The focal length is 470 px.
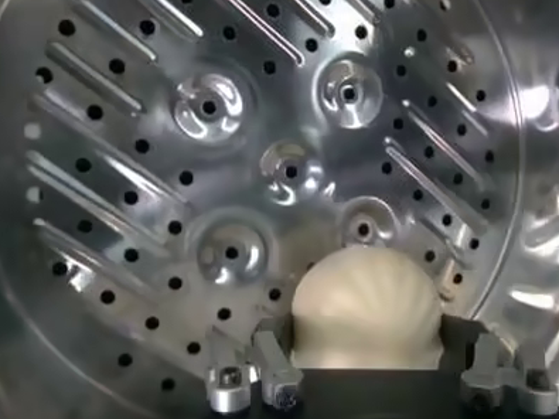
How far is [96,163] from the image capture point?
0.760 ft

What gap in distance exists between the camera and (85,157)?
0.757 ft

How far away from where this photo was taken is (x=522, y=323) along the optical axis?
23.0cm

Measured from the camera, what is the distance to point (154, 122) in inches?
9.18

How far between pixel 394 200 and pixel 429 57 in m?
0.081

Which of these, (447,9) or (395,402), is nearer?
(395,402)

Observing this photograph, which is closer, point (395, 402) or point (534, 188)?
point (395, 402)

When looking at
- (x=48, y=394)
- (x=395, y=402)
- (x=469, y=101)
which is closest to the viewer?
(x=395, y=402)

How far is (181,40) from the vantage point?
0.753ft

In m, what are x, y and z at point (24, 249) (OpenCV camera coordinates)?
(-0.114, 0.018, 0.229)

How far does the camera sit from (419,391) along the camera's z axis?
0.150 meters

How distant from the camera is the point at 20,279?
22.6 cm

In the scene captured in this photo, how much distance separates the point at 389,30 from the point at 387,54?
0.49 inches

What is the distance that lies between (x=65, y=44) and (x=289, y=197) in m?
0.122

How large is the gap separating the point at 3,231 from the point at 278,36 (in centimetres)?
15.4

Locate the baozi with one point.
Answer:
[364,307]

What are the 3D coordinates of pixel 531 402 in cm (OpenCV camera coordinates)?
(7.9, 6.1, 13.6)

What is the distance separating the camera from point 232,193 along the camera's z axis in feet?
0.802
